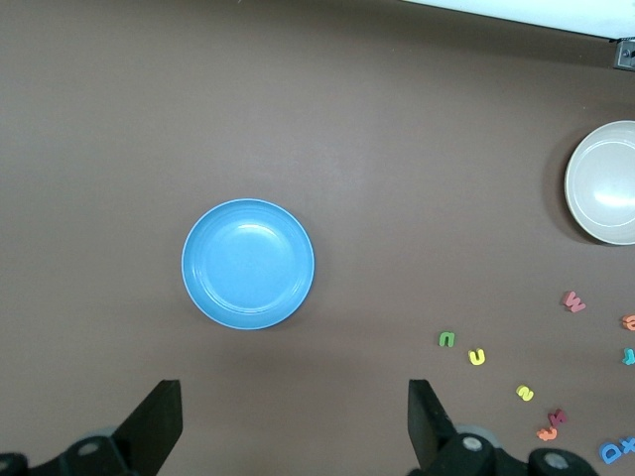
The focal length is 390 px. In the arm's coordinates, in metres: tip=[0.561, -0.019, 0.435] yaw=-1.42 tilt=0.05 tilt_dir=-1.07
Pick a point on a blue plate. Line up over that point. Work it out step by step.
Blue plate: pixel (248, 263)
Spot straight below the gripper: (301, 263)
Offset right in the image ≈ -0.082 m
Offset up in the image ≈ 0.001 m
Image right, in the arm's axes = (cos(yaw), sin(yaw)) = (cos(-1.42), sin(-1.42)) = (0.150, -0.989)
Image up, in the arm's axes = (-sin(yaw), cos(yaw)) = (0.989, 0.150)
Move = offset right * image right + offset up * image up = -0.082 * (0.150, -0.989) + 0.001 * (0.989, 0.150) = (-0.011, 0.081) m
New position = tip + move = (0.561, -0.019) + (-0.011, 0.081) = (0.550, 0.062) m
Length of the move = sqrt((-0.011)^2 + 0.081^2) = 0.082 m
Lined up before moving (within 0.02 m)? 0.082 >= 0.02, so no
